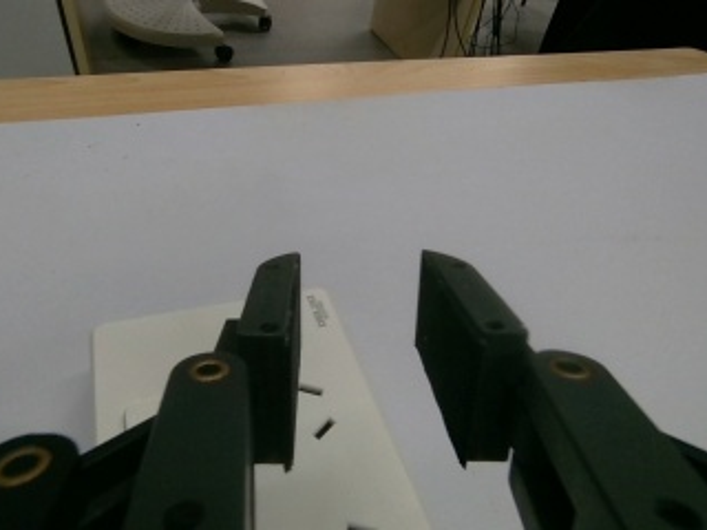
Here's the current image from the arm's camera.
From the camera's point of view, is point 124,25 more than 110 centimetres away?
yes
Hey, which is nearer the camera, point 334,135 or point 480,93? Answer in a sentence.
Looking at point 334,135 and point 480,93, what sits nearer the lens is point 334,135.
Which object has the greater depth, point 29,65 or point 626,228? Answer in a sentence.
In terms of distance to the camera, between point 29,65 and point 626,228 the larger belongs to point 29,65.
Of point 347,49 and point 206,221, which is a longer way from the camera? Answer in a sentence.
Between point 347,49 and point 206,221, the greater distance from the camera belongs to point 347,49.
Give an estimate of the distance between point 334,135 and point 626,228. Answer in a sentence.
The segment joining point 334,135 and point 626,228 has a length of 18.3 centimetres.
